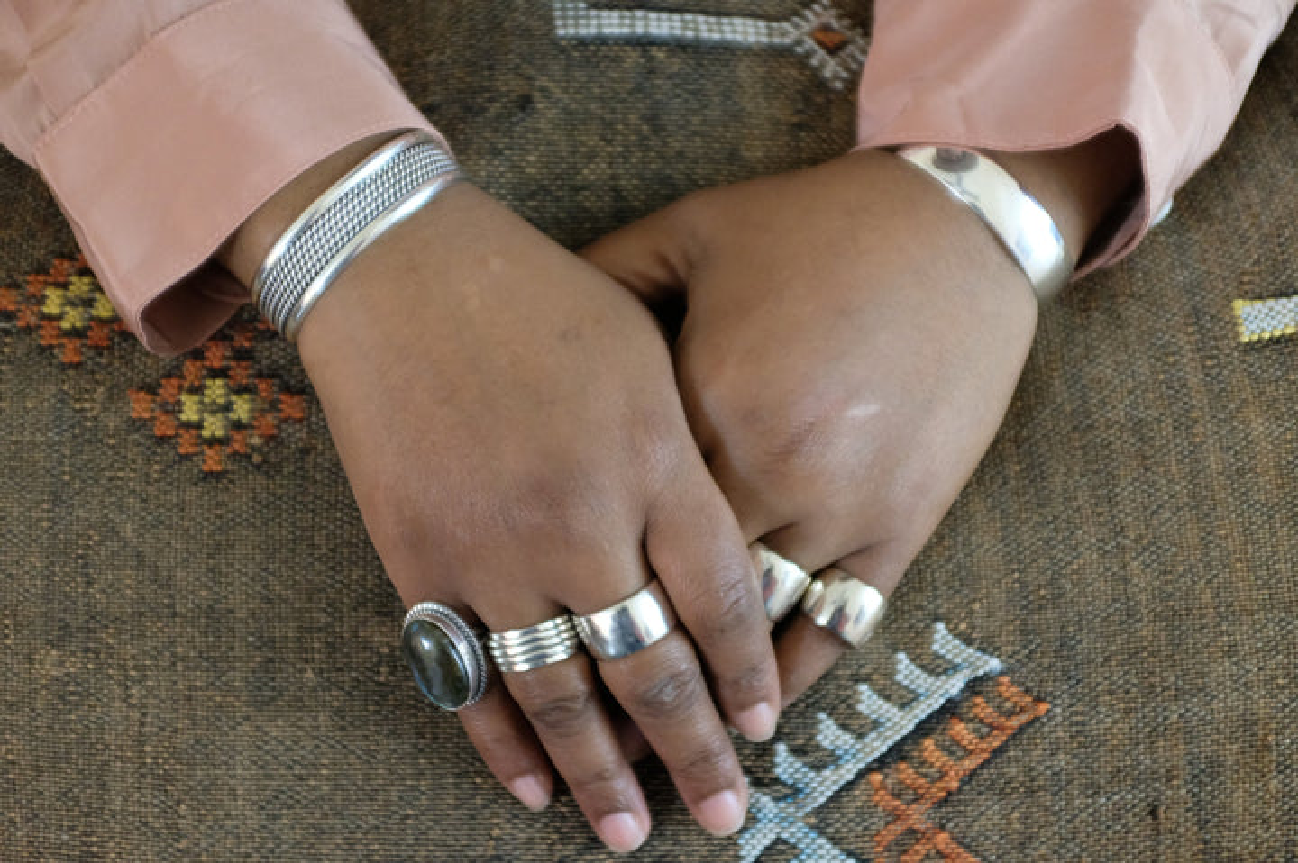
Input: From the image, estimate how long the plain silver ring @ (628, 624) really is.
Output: 22 mm
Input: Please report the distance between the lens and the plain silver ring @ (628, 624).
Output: 430 mm
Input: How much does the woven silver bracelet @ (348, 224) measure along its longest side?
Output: 58 mm
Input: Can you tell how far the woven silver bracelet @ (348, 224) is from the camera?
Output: 440 mm
